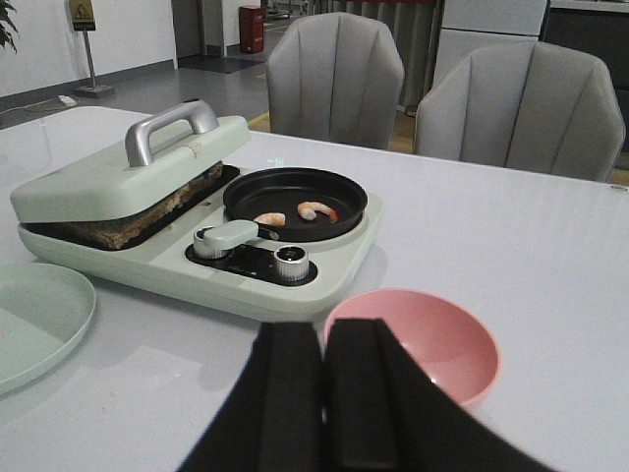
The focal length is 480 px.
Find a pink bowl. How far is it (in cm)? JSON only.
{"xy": [448, 343], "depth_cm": 40.3}
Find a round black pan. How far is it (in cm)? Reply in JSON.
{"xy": [271, 191], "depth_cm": 60.4}
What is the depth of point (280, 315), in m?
0.419
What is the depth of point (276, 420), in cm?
7.7
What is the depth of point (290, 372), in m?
0.090
